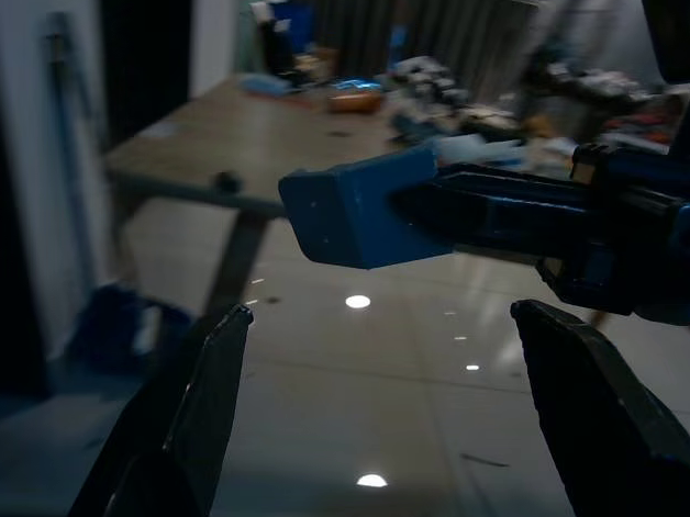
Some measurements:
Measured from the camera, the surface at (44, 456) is 86 centimeters away.
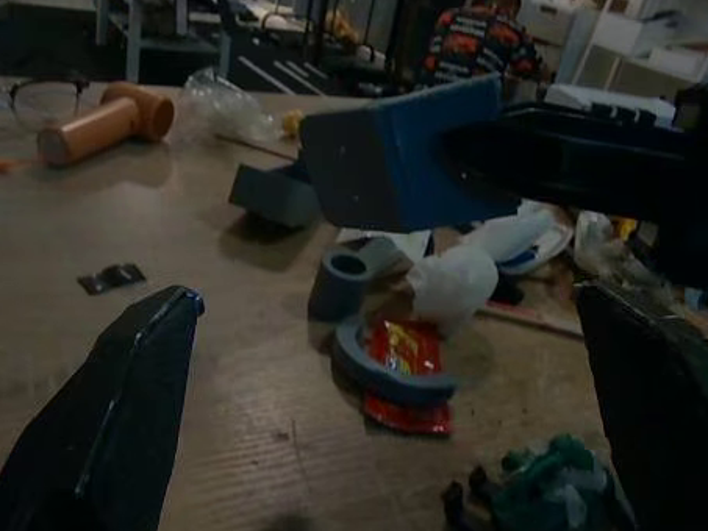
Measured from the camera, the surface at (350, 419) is 29 centimeters away.
